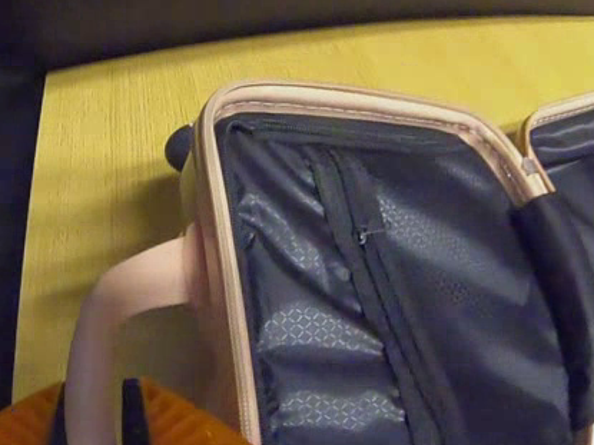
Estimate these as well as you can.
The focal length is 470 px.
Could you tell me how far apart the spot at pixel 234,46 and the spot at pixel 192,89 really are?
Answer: 2.8 in
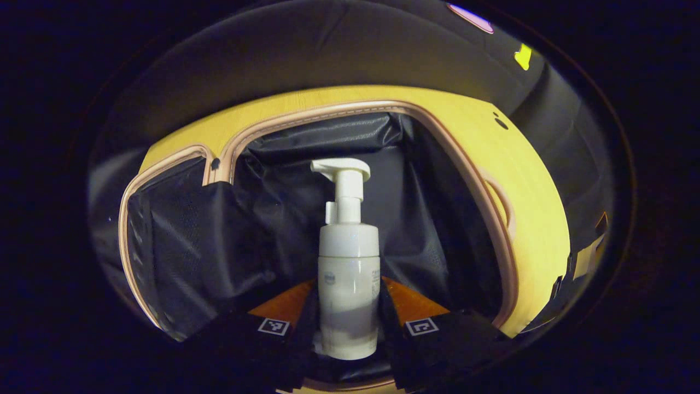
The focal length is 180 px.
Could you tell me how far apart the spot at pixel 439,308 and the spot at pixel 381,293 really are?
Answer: 1.8 in
